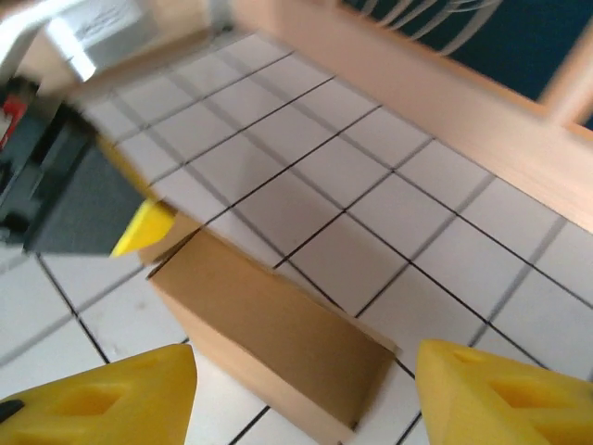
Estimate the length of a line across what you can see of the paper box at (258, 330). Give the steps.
Physical size ≈ 14.7 cm
Opposite edges: (159, 266), (372, 404)
Apparent size = √((372 − 159)² + (404 − 266)²) = 254 px
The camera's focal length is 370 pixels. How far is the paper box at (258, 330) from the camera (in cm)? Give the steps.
Distance = focal length × physical size / apparent size = 370 × 14.7 / 254 = 21.4 cm
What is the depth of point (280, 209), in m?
0.454
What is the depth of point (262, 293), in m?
0.218
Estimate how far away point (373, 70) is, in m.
0.551
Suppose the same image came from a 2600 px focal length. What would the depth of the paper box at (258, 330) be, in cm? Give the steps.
Distance = focal length × physical size / apparent size = 2600 × 14.7 / 254 = 150.5 cm
